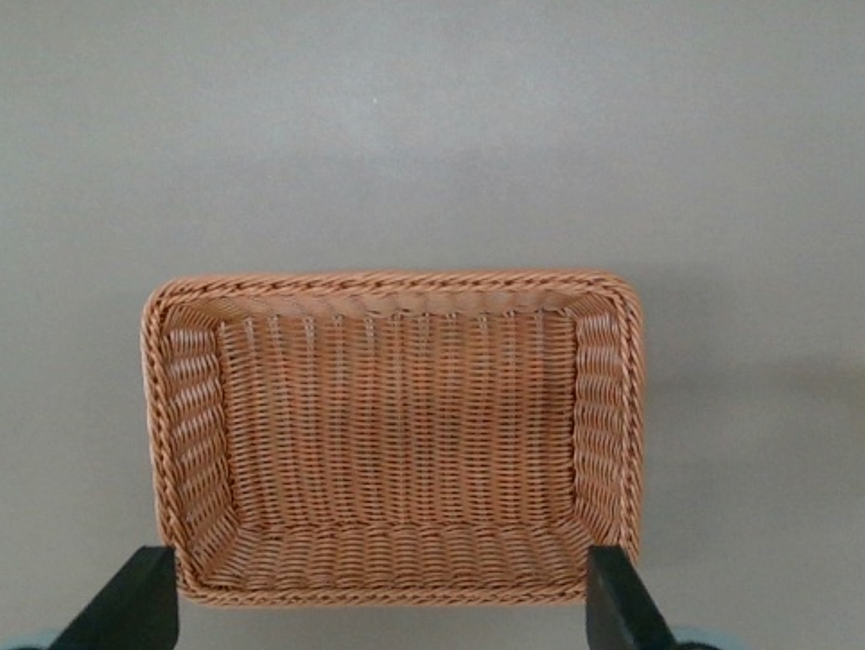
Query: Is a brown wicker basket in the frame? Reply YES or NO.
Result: YES.
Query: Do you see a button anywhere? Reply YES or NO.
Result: NO.
